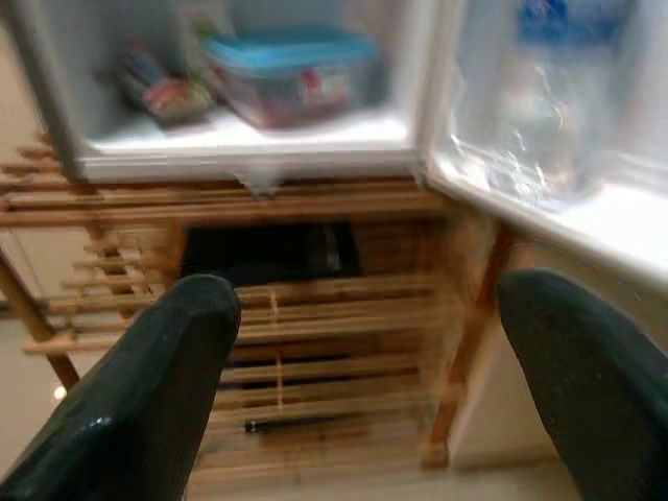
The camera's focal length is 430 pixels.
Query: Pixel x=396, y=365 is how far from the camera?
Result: 800 millimetres
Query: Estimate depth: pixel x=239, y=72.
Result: 455 millimetres
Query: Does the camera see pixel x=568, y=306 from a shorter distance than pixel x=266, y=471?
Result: yes
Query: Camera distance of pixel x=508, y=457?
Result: 853 millimetres
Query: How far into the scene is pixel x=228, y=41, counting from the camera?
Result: 492 millimetres
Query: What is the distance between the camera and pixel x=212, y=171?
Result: 455 millimetres
